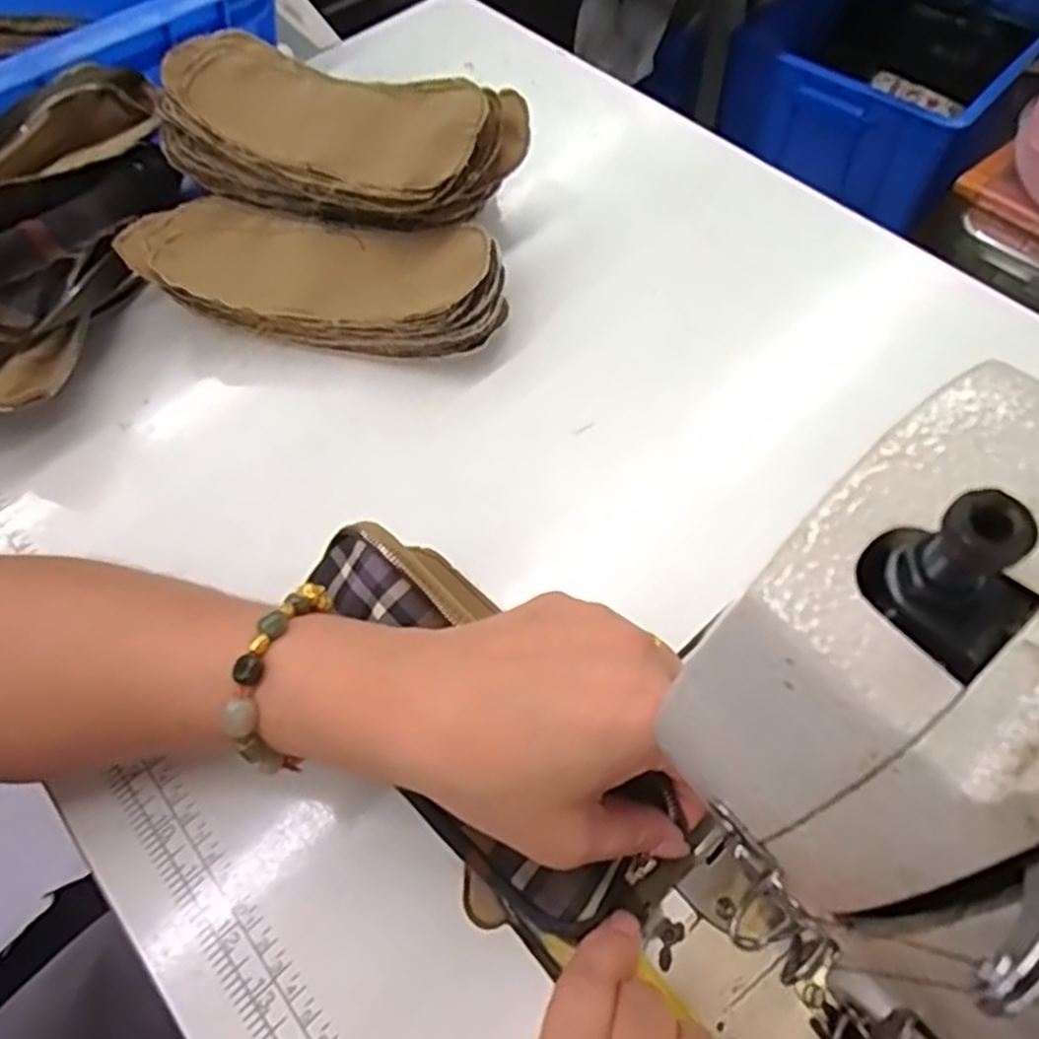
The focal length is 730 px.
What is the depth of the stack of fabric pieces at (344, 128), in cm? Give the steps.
Edges: (160, 88), (521, 163)
True size ≈ 22.4 cm
Size in the image = √((521 - 160)² + (163 - 88)²) = 369 px
Depth = focal length × true size / size in the image = 730 × 22.4 / 369 = 44.3 cm
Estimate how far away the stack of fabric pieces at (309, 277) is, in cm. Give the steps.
Edges: (120, 257), (506, 299)
True size ≈ 22.6 cm
Size in the image = √((506 - 120)² + (299 - 257)²) = 388 px
Depth = focal length × true size / size in the image = 730 × 22.6 / 388 = 42.5 cm
